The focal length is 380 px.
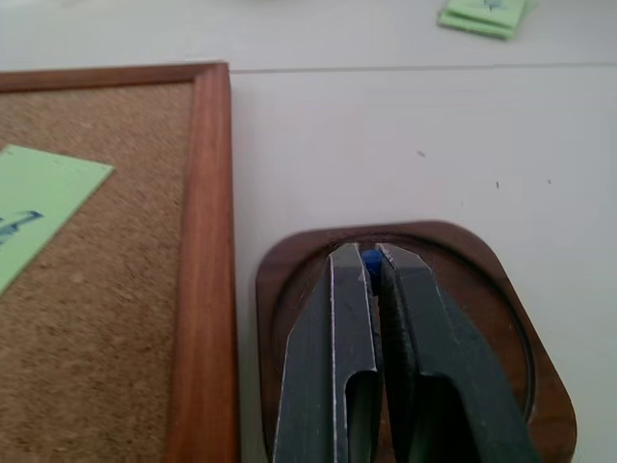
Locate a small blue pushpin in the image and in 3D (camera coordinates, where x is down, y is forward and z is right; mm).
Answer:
(370, 258), at (7, 90, 16)

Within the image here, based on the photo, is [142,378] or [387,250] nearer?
[387,250]

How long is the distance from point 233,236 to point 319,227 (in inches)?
1.48

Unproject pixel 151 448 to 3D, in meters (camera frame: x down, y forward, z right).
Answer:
(0.059, 0.102, -0.042)

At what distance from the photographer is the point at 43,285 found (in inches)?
5.06

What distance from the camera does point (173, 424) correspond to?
4.03 inches

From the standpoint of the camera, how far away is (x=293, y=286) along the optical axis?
0.137m

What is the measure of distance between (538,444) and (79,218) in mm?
178

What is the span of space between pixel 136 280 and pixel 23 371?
41 mm

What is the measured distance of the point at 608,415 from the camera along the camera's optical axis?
127 mm

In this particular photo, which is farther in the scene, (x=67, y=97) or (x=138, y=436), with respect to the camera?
(x=67, y=97)

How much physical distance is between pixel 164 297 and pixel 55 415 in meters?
0.044

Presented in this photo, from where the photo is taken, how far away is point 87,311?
0.124m

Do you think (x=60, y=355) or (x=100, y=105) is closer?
(x=60, y=355)

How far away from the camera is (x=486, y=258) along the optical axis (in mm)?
152

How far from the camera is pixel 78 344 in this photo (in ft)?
0.383

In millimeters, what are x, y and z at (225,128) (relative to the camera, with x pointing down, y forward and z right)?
(-50, 184, -39)

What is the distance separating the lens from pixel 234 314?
5.17 inches
